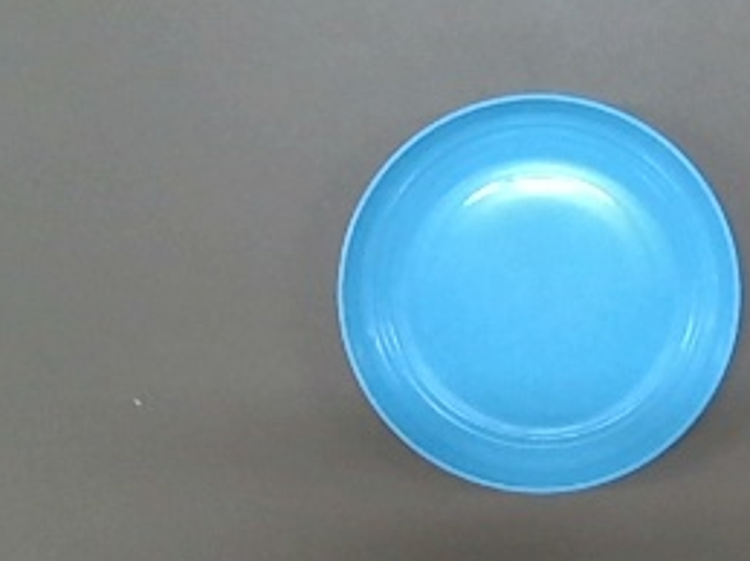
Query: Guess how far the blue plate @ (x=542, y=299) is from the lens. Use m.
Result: The blue plate @ (x=542, y=299) sits about 0.570 metres away.
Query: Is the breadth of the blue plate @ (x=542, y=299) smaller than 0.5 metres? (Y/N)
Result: Y
